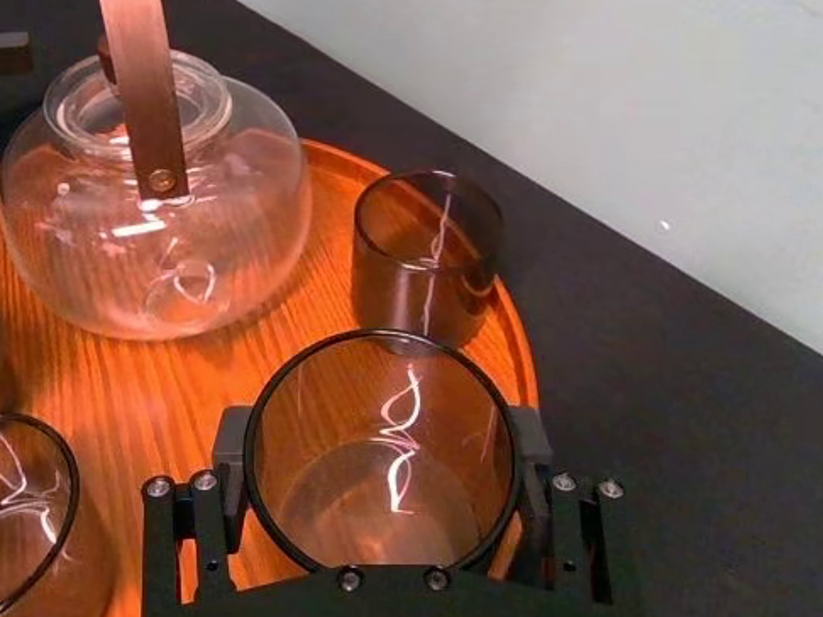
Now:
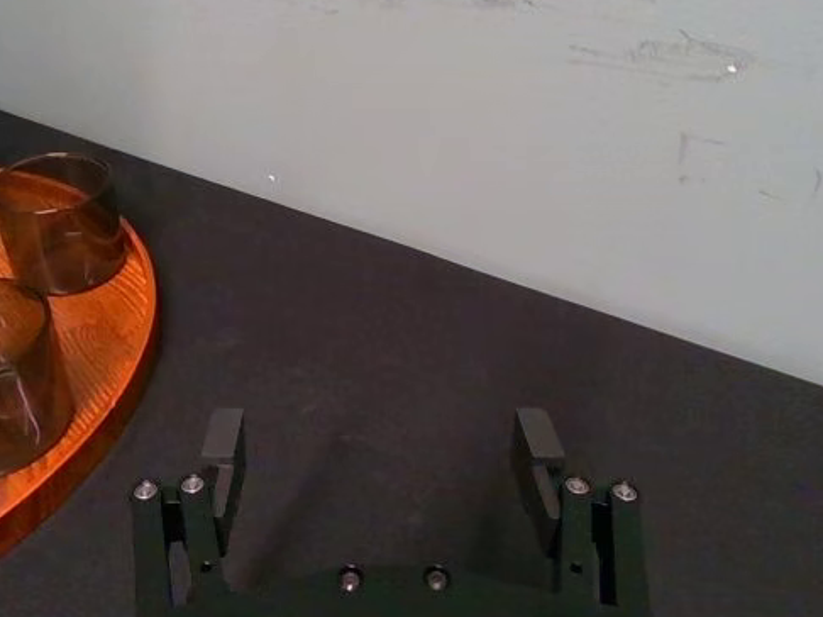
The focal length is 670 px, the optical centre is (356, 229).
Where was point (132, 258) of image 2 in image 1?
[495, 319]
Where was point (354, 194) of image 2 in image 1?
[802, 285]
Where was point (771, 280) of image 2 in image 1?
out of view
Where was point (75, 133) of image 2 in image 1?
[410, 100]
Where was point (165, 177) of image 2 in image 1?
[520, 188]
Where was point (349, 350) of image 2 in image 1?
[808, 564]
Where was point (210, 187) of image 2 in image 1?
[579, 216]
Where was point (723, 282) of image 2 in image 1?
out of view
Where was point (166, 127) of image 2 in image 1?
[534, 125]
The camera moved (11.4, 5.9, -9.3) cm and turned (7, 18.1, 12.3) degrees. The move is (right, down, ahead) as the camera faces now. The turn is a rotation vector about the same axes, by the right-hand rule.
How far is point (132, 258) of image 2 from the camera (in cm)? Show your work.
Same point in image 1: (495, 319)
Lens distortion: small
With the camera's turn undone = (495, 319) rotated by (-7, -18.1, -12.3) degrees = (308, 392)
Shift in x = 308 − 132 = 176 px
Pixels from centre = 308 − 356 = -48 px
Depth = (focal length × move right − pixels from centre × move ahead) / shift = (670 × 11.4 − (-48) × (-9.3)) / 176 = (7638 − 446.4) / 176 = 7191.6 / 176 = 40.9 cm
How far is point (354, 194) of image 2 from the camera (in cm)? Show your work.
Same point in image 1: (802, 285)
Lens distortion: small
With the camera's turn undone = (802, 285) rotated by (-7, -18.1, -12.3) degrees = (555, 291)
Shift in x = 555 − 354 = 201 px
Pixels from centre = 555 − 356 = 199 px
Depth = (focal length × move right − pixels from centre × move ahead) / shift = (670 × 11.4 − 199 × (-9.3)) / 201 = (7638 − (-1850.7)) / 201 = 9488.7 / 201 = 47.2 cm
